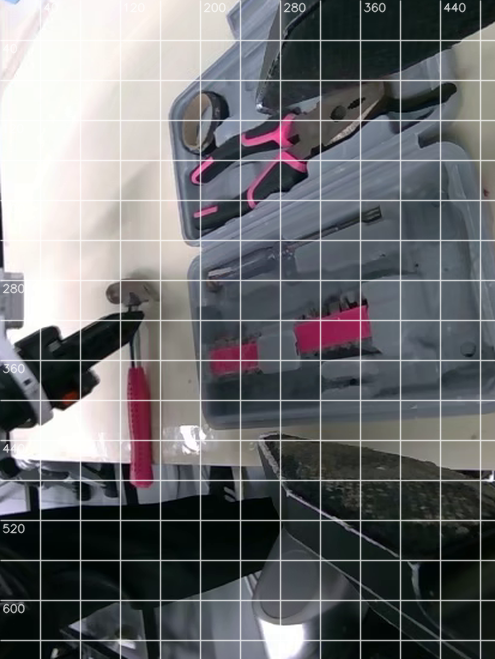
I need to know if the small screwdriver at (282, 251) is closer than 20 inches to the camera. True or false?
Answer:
True
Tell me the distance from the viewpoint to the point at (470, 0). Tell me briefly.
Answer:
Maybe 2.6 inches.
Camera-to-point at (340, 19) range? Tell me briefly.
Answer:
2.7 inches.
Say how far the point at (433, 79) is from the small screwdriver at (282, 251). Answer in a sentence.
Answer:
I'd say 4.6 inches.
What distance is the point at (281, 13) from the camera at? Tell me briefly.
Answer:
Around 2.9 inches.
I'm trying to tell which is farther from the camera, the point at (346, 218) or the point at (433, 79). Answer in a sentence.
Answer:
That's the point at (346, 218).
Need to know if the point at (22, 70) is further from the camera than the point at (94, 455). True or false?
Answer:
True
